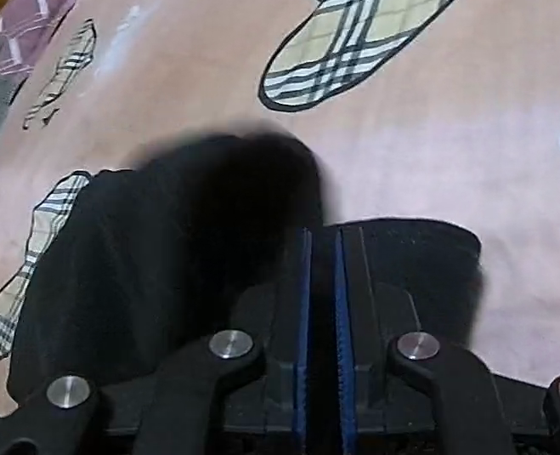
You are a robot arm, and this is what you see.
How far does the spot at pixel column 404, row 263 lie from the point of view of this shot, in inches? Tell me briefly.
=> Around 6.3 inches.
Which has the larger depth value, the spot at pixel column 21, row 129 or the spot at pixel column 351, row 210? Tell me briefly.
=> I think the spot at pixel column 21, row 129.
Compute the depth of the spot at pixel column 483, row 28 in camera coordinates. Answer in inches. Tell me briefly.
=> About 9.4 inches from the camera.
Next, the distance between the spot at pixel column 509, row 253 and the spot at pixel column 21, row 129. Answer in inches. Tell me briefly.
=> About 29.6 inches, straight-line.
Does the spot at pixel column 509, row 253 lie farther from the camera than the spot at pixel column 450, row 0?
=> no
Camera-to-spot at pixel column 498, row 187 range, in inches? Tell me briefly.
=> Somewhere near 7.7 inches.
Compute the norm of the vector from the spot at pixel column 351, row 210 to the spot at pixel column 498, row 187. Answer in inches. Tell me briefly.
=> Close to 2.9 inches.
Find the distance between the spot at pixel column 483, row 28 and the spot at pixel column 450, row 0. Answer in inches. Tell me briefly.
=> About 1.5 inches apart.
